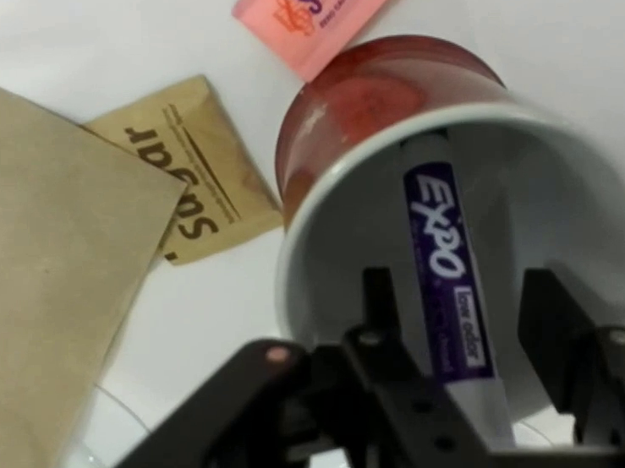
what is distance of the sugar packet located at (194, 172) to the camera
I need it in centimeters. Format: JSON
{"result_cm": 22.3}
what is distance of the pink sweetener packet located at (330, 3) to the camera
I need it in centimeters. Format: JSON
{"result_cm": 19.4}
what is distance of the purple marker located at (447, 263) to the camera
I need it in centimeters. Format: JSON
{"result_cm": 16.8}
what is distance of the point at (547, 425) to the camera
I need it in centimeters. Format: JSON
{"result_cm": 29.2}
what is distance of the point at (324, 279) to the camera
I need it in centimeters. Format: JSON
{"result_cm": 19.2}
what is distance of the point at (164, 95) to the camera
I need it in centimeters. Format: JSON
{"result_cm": 21.2}
